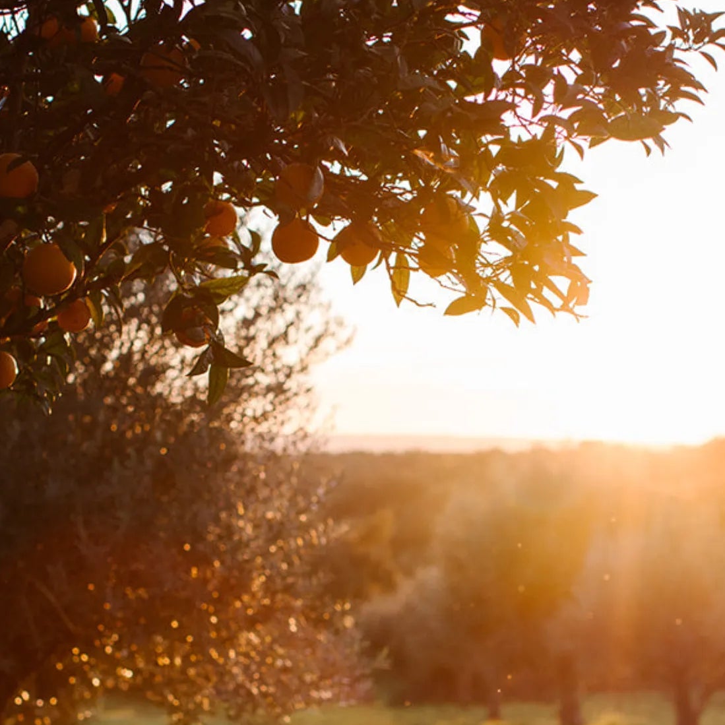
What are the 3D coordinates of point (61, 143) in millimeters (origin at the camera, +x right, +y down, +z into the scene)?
(-892, -650, 3845)

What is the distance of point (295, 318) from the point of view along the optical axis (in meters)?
14.0

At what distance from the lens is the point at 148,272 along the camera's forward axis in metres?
4.56

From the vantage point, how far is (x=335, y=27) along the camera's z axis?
11.9ft

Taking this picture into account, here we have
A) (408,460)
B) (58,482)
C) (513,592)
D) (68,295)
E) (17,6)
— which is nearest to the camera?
(17,6)

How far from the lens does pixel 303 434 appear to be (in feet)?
46.2

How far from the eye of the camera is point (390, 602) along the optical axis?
171 ft

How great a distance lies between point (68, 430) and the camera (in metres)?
11.7

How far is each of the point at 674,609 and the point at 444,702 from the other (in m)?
14.2

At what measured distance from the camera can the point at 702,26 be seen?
413 centimetres

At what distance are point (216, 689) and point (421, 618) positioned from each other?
3003 cm

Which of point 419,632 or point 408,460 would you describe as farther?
point 408,460

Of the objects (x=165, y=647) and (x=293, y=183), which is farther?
(x=165, y=647)

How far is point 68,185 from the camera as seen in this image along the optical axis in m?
3.87

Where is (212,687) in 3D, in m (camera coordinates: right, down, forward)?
(-1.52, 3.31, 13.42)

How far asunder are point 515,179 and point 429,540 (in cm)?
4742

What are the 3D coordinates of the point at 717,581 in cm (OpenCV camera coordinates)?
(917, 565, 3350)

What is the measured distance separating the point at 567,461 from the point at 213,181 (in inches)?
1434

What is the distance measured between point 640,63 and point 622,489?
3378 centimetres

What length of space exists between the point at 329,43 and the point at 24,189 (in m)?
0.96

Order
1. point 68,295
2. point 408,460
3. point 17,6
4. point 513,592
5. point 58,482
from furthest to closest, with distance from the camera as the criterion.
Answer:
point 408,460 > point 513,592 > point 58,482 > point 68,295 > point 17,6

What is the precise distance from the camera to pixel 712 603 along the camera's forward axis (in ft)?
110

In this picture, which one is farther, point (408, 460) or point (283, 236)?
point (408, 460)
